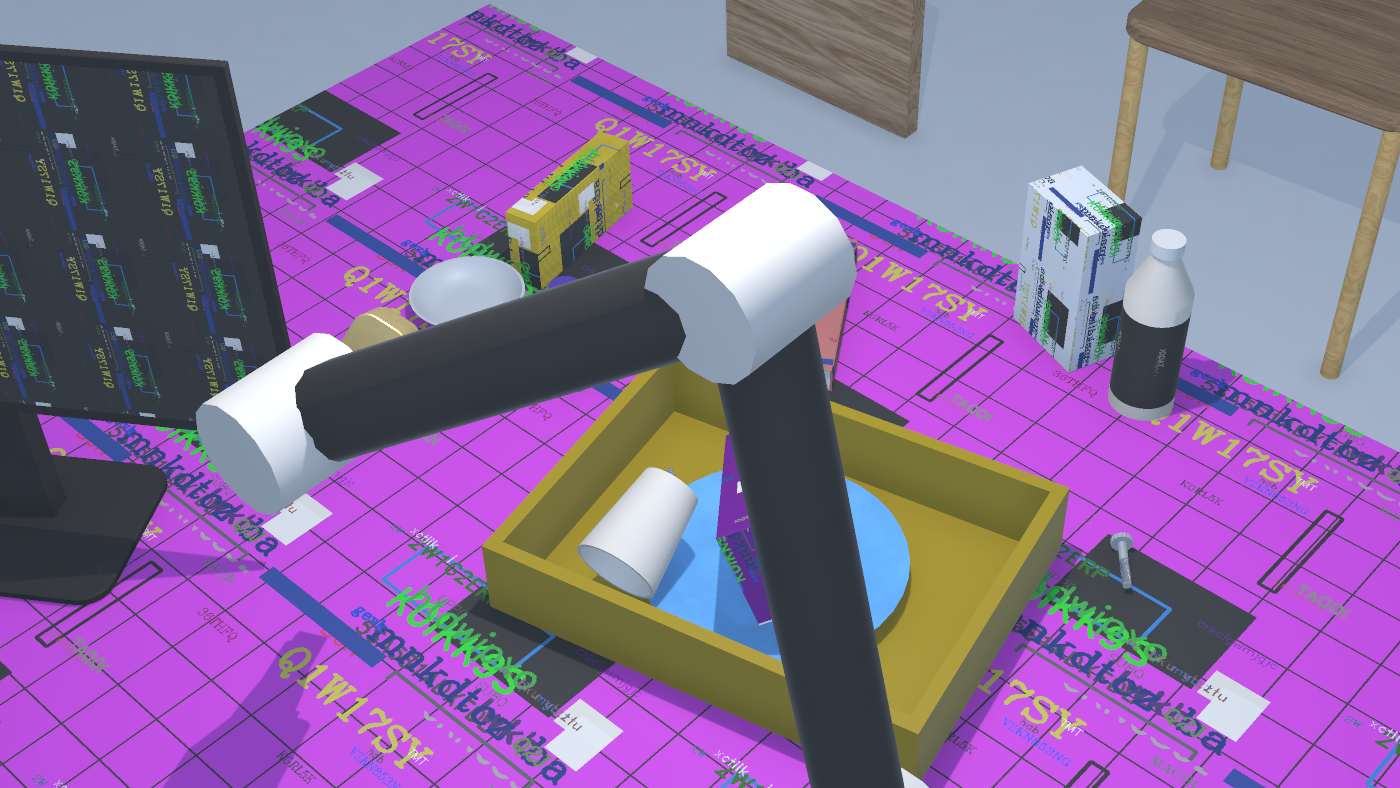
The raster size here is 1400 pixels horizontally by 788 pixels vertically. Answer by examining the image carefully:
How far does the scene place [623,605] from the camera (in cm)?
150.9

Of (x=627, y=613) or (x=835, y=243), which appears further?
(x=627, y=613)

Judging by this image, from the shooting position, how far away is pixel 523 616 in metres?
1.594

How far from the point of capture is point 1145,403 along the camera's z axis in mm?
1752

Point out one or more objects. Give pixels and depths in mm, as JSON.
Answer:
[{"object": "bottle", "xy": [1152, 331], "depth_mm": 1696}]

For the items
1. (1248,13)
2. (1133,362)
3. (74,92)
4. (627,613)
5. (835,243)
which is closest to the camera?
(835,243)

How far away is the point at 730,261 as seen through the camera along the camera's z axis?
1.015 meters

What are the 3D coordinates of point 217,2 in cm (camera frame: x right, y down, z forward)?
(-93.9, -76.2, 365.2)

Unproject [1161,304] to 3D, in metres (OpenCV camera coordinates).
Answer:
(0.412, -0.080, 1.677)

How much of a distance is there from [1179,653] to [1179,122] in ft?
6.218

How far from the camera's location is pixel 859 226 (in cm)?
200.4

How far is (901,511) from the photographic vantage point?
1.681 meters

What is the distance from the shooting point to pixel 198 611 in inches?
63.59

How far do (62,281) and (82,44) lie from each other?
224.6cm

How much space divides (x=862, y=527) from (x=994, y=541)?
11.7cm

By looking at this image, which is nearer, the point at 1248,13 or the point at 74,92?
the point at 74,92

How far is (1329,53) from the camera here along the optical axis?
2.567 meters

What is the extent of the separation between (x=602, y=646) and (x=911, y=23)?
1.791 metres
